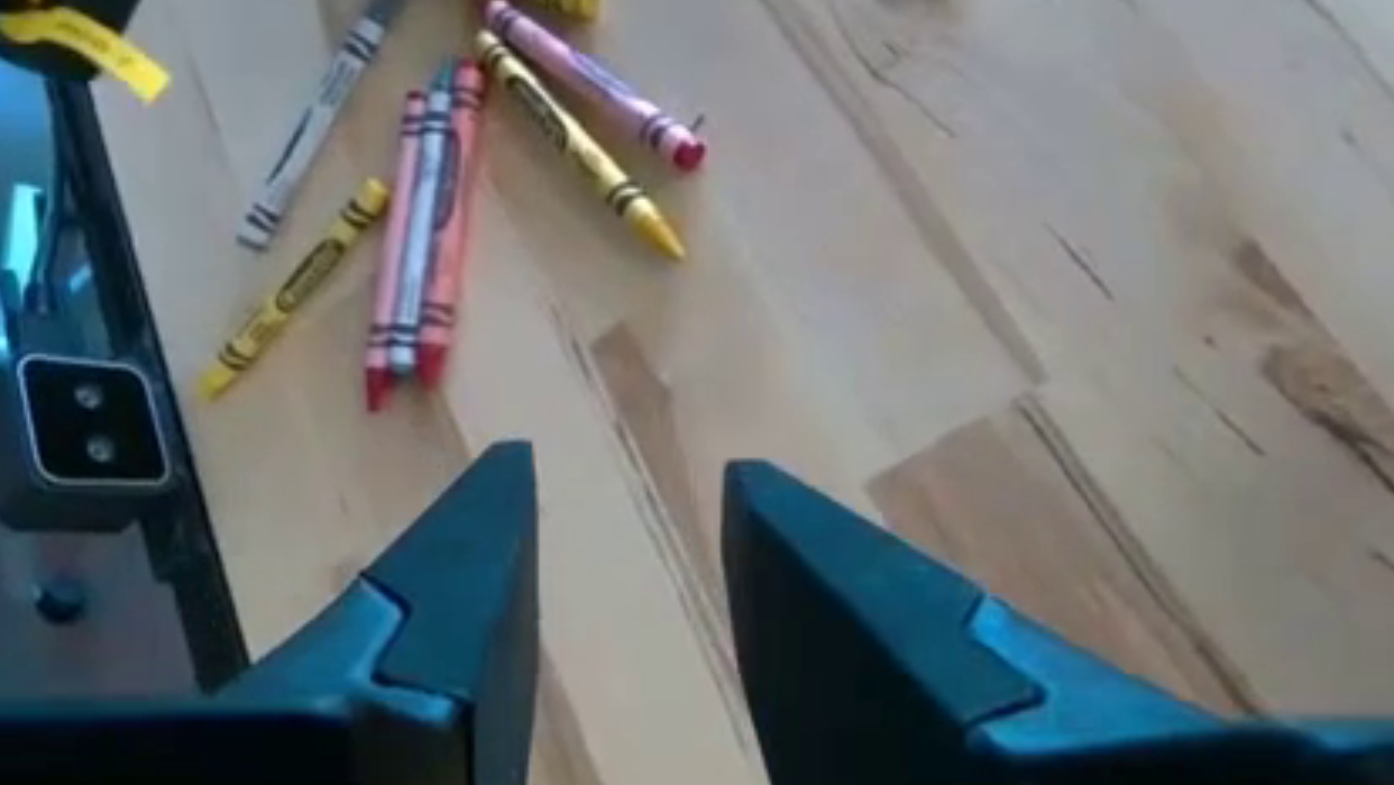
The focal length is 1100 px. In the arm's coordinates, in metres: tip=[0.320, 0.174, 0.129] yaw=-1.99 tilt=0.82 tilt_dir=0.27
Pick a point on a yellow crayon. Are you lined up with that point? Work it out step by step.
Yellow crayon: at (372, 197)
Where the gripper would land if lowered vertically: (991, 538)
Offset right in the picture ~ -0.160 m
Offset up in the picture ~ 0.101 m
Picture right, in the arm's axes = (cos(yaw), sin(yaw)) = (cos(-1.99), sin(-1.99)) = (-0.407, -0.913)
Picture up, in the arm's axes = (-sin(yaw), cos(yaw)) = (0.913, -0.407)
Move = offset right * picture right + offset up * picture up = -0.160 * (-0.407, -0.913) + 0.101 * (0.913, -0.407) = (0.157, 0.105) m
Goal = tip + move = (0.320, 0.174) + (0.157, 0.105) = (0.477, 0.279) m
Distance to move = sqrt(0.157**2 + 0.105**2) = 0.189 m
Lined up (within 0.02 m)? 0.189 >= 0.02, so no
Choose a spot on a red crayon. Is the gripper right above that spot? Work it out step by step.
Red crayon: at (469, 85)
Where the gripper would land if lowered vertically: (991, 538)
Offset right in the picture ~ -0.124 m
Offset up in the picture ~ 0.126 m
Picture right, in the arm's axes = (cos(yaw), sin(yaw)) = (cos(-1.99), sin(-1.99)) = (-0.407, -0.913)
Picture up, in the arm's axes = (-sin(yaw), cos(yaw)) = (0.913, -0.407)
Move = offset right * picture right + offset up * picture up = -0.124 * (-0.407, -0.913) + 0.126 * (0.913, -0.407) = (0.166, 0.062) m
Goal = tip + move = (0.320, 0.174) + (0.166, 0.062) = (0.486, 0.236) m
Distance to move = sqrt(0.166**2 + 0.062**2) = 0.177 m
Lined up (within 0.02 m)? 0.177 >= 0.02, so no
